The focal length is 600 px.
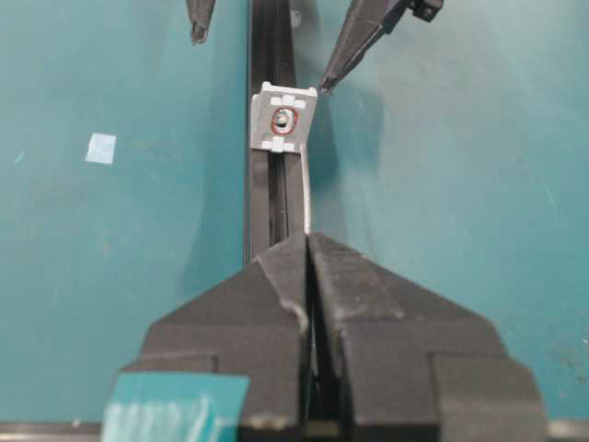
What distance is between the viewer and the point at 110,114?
0.271 m

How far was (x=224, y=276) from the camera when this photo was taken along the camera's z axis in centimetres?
22.6

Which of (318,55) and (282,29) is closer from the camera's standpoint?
(282,29)

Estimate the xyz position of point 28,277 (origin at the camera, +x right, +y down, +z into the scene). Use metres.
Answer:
(-0.092, 0.017, 0.210)

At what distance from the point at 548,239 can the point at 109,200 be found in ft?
0.637

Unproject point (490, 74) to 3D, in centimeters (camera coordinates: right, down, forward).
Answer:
(12.0, -9.4, 35.9)

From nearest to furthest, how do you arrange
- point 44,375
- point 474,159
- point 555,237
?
point 44,375 → point 555,237 → point 474,159

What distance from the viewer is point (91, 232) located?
0.744 feet

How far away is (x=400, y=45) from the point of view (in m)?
0.360

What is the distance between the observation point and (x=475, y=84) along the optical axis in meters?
0.348

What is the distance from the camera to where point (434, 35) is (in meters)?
0.376

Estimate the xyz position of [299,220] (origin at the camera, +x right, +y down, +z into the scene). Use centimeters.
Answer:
(0.3, -0.3, 20.1)

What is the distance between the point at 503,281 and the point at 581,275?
4.0 centimetres

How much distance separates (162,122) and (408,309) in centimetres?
20.8

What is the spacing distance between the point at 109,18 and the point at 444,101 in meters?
0.186

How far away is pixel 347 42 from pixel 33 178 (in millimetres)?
136

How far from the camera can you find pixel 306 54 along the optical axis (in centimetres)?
33.3

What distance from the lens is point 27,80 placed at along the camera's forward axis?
0.274m

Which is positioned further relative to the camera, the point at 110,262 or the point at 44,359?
the point at 110,262

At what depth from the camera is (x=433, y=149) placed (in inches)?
11.84

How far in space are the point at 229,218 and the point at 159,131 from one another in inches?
2.29

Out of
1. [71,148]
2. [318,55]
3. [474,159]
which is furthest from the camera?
[318,55]

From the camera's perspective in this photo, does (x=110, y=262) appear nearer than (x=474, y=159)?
Yes
